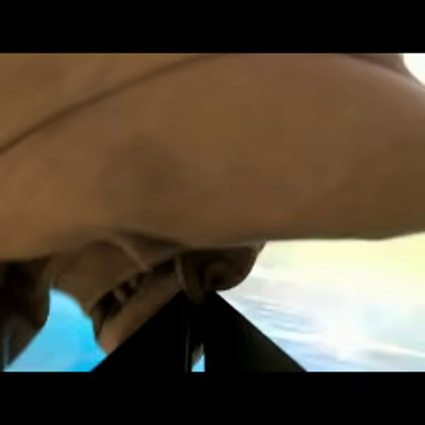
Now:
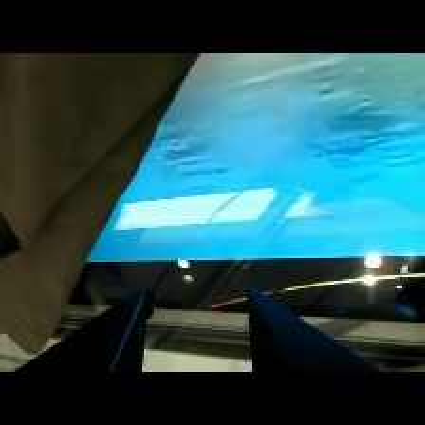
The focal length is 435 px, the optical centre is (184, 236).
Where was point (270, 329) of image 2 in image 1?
on the gripper
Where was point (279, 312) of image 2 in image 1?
on the gripper
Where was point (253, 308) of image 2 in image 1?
on the gripper
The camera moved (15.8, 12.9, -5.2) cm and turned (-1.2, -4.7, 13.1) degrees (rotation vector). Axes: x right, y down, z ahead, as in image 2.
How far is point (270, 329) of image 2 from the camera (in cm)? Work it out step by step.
Same point in image 1: it moves with the camera, so can't triangulate
Depth: about 12.8 cm
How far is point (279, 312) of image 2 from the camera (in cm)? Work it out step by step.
Same point in image 1: it moves with the camera, so can't triangulate
Depth: about 13.8 cm
